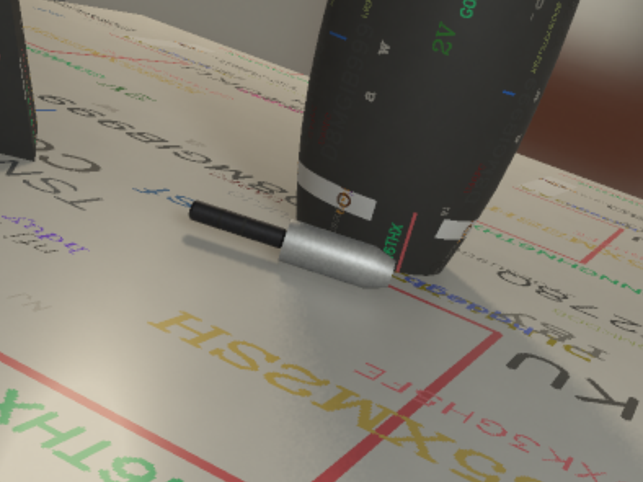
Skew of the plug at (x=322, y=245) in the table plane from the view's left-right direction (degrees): 5 degrees
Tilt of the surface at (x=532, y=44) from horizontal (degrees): 88 degrees
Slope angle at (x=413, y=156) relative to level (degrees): 82 degrees
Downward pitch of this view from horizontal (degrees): 14 degrees
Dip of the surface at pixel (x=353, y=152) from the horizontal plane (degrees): 81 degrees
